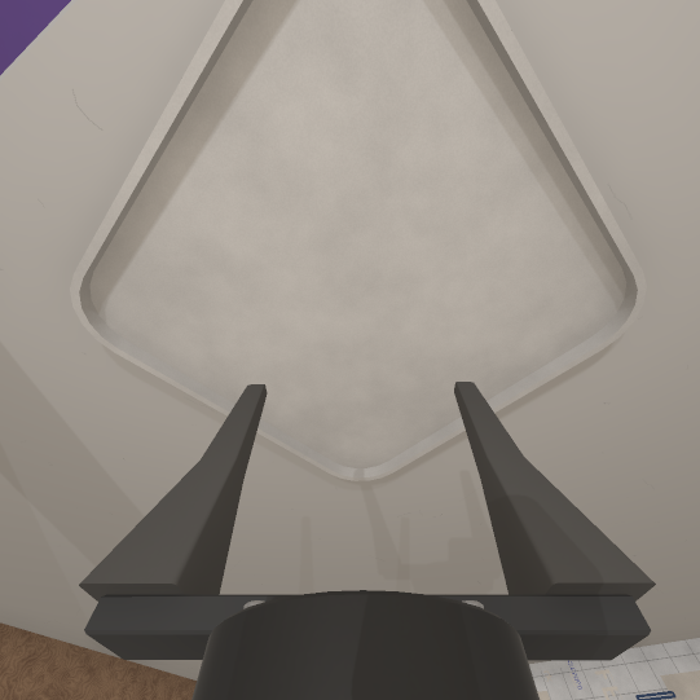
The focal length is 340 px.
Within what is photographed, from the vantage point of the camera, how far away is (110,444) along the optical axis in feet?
0.896

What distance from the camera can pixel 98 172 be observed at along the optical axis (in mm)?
161

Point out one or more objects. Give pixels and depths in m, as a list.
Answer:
- tray (359, 224): 0.172 m

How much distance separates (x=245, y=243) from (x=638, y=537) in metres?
0.491

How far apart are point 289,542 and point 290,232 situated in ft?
1.092

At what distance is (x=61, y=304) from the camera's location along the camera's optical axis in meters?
0.201

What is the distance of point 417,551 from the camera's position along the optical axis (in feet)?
1.260

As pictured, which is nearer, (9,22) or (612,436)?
(612,436)

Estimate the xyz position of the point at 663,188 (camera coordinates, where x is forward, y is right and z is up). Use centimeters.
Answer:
(16.6, 15.4, 8.0)

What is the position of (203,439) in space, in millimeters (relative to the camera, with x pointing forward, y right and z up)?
(271, -116, -70)

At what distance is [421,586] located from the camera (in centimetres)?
43.9

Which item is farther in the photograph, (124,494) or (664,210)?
(124,494)

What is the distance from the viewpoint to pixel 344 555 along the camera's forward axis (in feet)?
1.272

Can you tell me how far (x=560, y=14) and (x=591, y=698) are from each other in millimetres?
921

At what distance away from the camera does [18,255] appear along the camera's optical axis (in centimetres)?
18.3

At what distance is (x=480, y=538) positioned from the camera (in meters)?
0.368

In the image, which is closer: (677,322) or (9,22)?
(677,322)

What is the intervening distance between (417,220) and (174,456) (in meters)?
0.260
